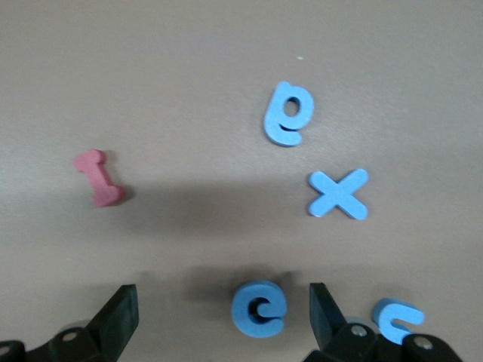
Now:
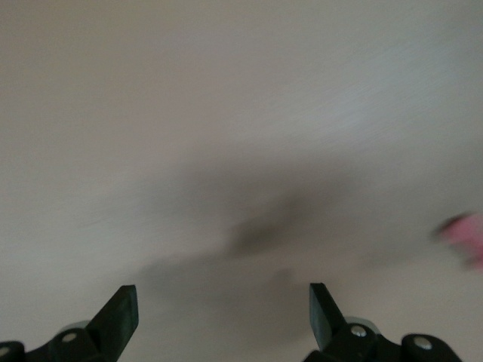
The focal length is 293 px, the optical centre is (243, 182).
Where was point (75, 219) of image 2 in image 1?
out of view
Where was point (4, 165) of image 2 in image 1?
out of view
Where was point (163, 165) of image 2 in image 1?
out of view
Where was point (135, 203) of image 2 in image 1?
out of view
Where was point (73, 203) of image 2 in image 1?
out of view
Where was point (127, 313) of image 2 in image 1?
on the gripper
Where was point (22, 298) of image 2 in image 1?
out of view
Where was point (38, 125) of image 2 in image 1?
out of view
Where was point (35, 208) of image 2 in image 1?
out of view
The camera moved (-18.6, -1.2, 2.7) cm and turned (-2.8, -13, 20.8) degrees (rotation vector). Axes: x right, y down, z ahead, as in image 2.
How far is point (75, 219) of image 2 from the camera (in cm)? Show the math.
In image 1: out of view, so can't triangulate
Estimated depth ≈ 22.0 cm
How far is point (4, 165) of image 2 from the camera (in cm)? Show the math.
In image 1: out of view, so can't triangulate
Estimated depth ≈ 22.8 cm
